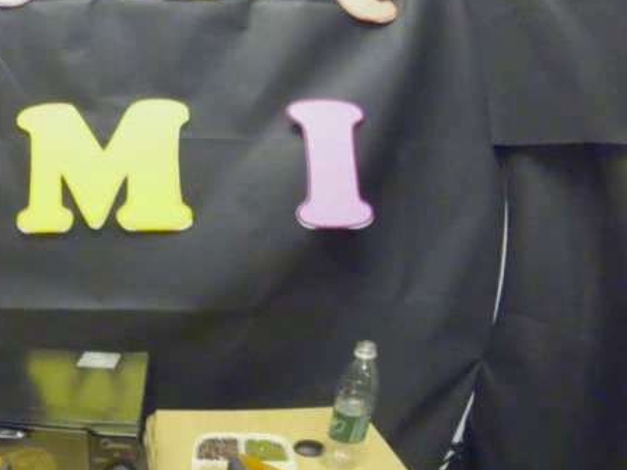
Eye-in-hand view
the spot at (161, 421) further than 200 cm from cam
No.
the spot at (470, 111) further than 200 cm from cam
No.
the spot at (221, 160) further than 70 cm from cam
Yes.
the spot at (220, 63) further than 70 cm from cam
Yes.
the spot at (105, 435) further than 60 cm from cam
No.
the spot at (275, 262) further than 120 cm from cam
No.
